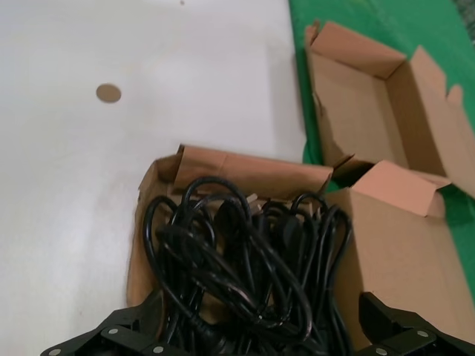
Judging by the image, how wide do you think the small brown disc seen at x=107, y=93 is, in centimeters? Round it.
3
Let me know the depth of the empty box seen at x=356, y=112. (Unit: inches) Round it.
19
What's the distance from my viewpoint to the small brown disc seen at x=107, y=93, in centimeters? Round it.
32
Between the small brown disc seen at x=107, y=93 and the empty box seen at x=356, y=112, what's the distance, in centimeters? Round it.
37
